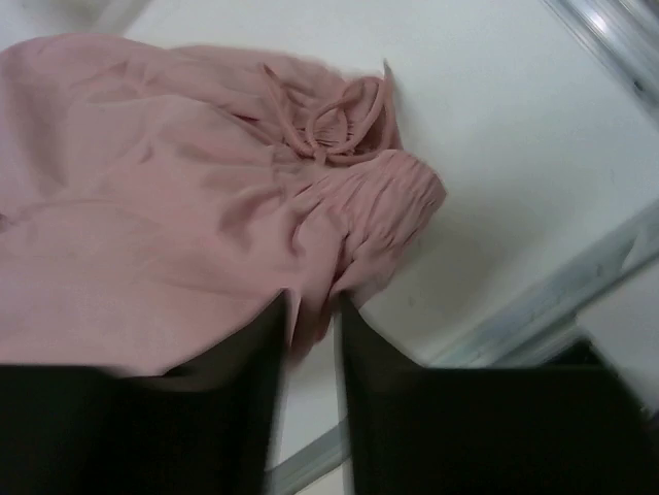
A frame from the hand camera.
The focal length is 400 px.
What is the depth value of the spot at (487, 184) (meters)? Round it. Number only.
0.31
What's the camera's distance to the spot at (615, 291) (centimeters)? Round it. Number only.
30
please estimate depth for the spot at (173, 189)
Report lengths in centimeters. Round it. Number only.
21
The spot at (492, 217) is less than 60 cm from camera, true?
Yes.
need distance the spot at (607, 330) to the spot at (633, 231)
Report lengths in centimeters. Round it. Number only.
8
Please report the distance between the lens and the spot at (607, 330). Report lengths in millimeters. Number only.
303
